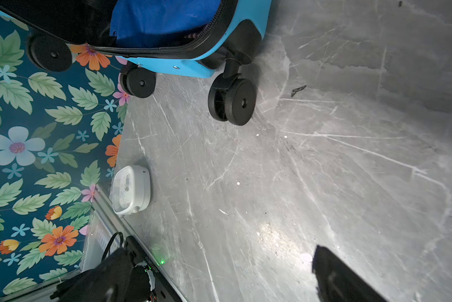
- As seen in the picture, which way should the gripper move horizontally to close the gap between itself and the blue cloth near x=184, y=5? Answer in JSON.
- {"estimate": "left"}
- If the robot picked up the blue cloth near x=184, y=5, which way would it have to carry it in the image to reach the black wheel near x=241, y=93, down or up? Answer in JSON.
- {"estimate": "down"}
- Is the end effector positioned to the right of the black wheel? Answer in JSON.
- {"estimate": false}
